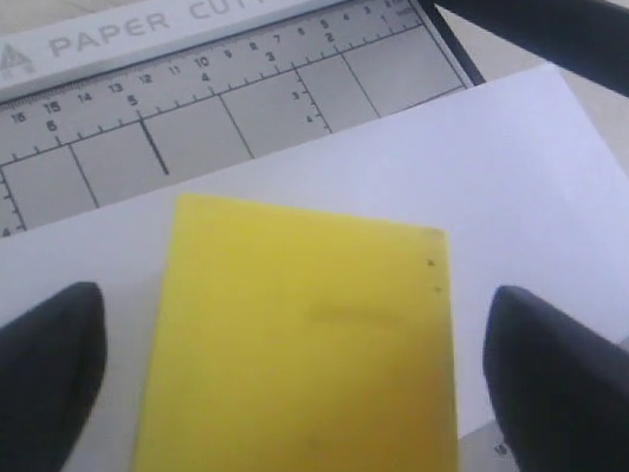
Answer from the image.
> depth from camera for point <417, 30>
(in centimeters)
22.4 cm.
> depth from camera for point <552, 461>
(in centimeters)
10.7 cm.
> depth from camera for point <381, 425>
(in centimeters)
11.4 cm.
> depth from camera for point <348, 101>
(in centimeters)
20.7 cm.
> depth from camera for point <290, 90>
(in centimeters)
20.2 cm.
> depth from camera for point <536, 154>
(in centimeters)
21.9 cm.
